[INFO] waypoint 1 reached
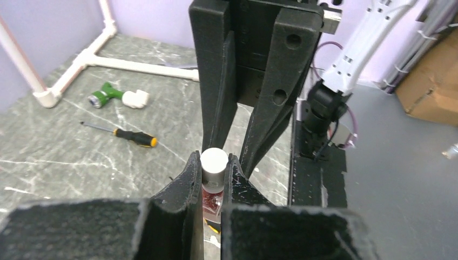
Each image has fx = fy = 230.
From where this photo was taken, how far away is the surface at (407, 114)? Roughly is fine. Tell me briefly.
Close to 69 centimeters.
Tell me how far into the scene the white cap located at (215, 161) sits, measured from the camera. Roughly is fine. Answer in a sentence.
Its depth is about 12 centimeters.
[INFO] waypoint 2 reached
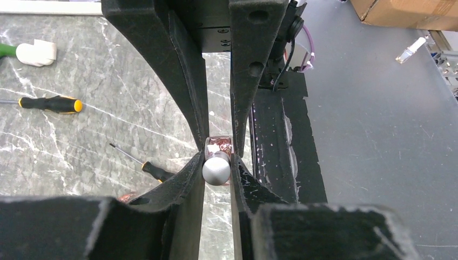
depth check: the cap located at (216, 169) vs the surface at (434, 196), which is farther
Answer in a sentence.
I'd go with the surface at (434, 196).
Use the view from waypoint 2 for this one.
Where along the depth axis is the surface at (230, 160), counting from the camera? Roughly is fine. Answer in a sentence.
It's about 14 centimeters away.
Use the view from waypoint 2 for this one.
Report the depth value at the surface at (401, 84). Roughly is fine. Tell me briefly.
About 56 centimeters.
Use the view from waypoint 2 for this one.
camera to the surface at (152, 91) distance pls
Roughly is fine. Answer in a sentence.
The surface at (152, 91) sits about 46 centimeters away.
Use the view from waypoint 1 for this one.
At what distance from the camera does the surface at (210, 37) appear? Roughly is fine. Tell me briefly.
Somewhere near 13 centimeters.
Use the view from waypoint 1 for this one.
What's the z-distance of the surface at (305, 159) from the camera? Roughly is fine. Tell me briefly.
Around 55 centimeters.
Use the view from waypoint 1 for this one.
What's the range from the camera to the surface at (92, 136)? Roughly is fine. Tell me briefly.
54 centimeters.
